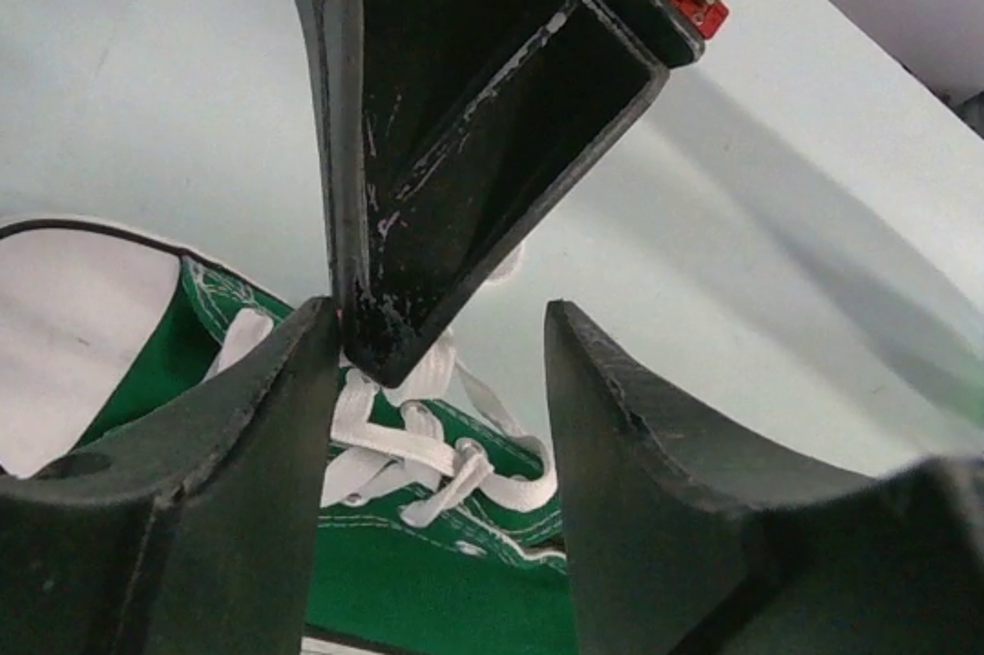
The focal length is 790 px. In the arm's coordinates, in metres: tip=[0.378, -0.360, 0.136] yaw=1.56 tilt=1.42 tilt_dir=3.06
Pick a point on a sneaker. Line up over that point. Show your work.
Sneaker: at (75, 320)
Going straight down, the gripper lands at: (441, 315)
Gap right in the picture ≈ -0.064 m
Gap up in the picture ≈ 0.019 m
Picture right, in the arm's axes = (cos(yaw), sin(yaw)) = (cos(1.56), sin(1.56)) = (0.011, 1.000)
Picture up, in the arm's axes = (-sin(yaw), cos(yaw)) = (-1.000, 0.011)
Move = gap right × picture right + gap up × picture up = -0.064 × (0.011, 1.000) + 0.019 × (-1.000, 0.011) = (-0.020, -0.064) m
Target = tip + move = (0.378, -0.360) + (-0.020, -0.064) = (0.358, -0.424) m
Distance to move = √((-0.020)² + (-0.064)²) = 0.067 m
Lined up before the move (within 0.02 m)? 0.067 ≥ 0.02, so no
